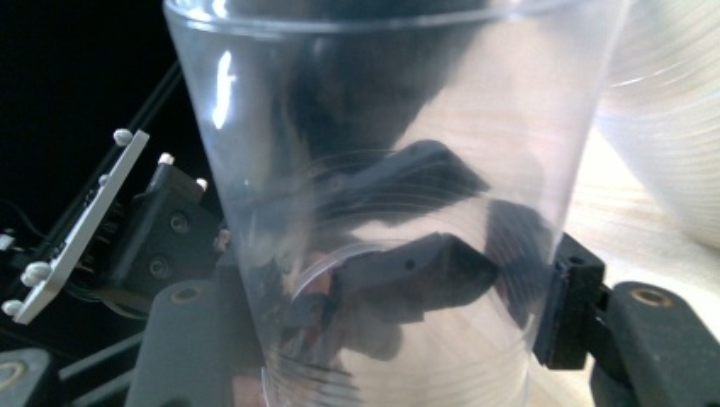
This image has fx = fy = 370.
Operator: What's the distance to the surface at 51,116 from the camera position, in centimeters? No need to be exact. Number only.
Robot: 91
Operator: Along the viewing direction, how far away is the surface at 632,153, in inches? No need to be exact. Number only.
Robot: 6
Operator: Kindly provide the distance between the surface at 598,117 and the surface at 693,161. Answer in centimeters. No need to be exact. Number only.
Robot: 4
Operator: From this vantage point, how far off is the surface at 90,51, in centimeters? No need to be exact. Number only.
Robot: 93
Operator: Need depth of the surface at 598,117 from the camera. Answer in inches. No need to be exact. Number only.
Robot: 6
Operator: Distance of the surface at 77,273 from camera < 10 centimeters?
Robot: No
